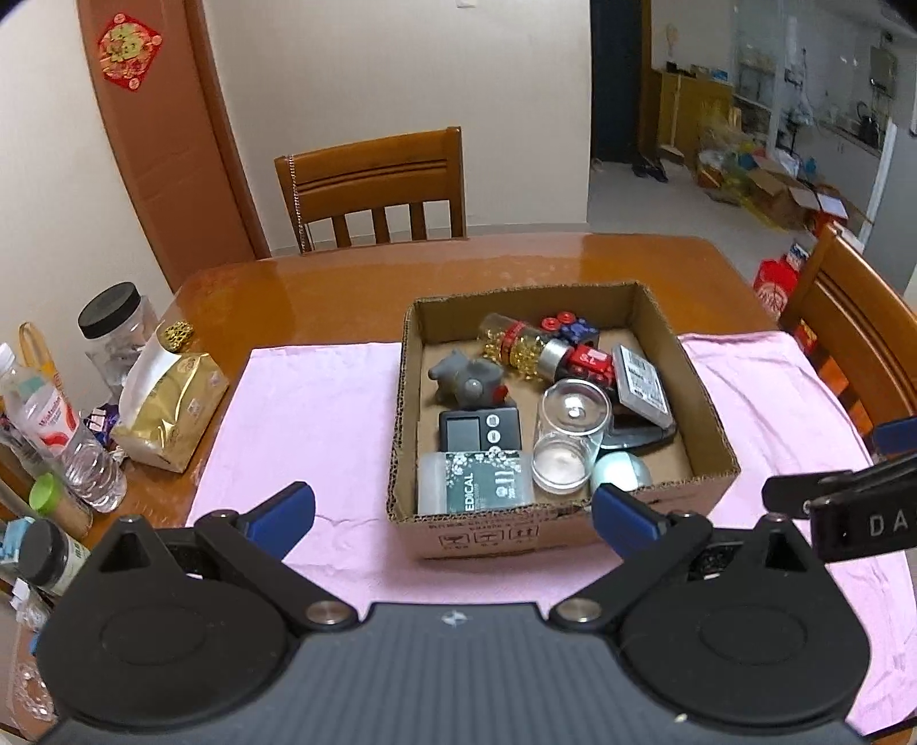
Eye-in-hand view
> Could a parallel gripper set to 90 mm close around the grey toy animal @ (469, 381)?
yes
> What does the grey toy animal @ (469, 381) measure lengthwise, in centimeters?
7.4 cm
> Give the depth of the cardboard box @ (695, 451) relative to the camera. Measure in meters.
0.316 m
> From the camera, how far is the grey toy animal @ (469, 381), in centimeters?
35.4 cm
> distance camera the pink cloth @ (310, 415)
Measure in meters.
0.422 m
